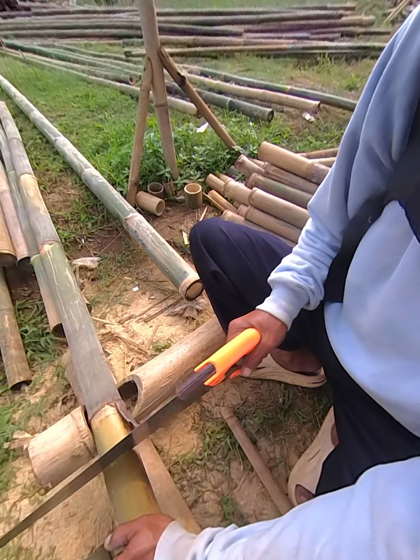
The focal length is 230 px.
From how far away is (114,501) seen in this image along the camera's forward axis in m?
0.34

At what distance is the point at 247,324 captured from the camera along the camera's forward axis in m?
0.35

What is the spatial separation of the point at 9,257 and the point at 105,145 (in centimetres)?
84.5

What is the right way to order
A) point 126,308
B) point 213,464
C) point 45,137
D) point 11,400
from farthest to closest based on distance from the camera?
point 45,137, point 126,308, point 11,400, point 213,464

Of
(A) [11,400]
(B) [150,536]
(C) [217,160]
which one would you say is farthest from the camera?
(C) [217,160]

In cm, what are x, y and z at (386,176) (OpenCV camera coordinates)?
(19.0, -11.1, 24.7)

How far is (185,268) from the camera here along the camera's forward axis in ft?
2.38

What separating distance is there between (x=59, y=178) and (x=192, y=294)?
99.7 cm

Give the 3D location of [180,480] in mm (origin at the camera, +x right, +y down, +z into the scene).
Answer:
(-62, 425, 488)

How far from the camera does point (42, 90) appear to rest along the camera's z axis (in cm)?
189.3

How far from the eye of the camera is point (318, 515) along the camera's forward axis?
0.784 ft

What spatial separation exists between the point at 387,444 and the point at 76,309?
607mm

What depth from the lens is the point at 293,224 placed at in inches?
34.36

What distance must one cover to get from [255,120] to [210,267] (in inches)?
53.82

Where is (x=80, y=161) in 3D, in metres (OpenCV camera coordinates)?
(-0.610, -0.560, 1.084)

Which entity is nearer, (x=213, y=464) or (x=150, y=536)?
(x=150, y=536)

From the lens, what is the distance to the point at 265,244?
49.5 centimetres

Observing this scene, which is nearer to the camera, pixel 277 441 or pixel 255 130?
pixel 277 441

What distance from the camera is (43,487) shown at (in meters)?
0.36

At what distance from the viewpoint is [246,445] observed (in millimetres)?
497

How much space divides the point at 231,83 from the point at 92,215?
1613 millimetres

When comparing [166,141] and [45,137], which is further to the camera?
[45,137]

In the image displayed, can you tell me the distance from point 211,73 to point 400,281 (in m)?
2.31
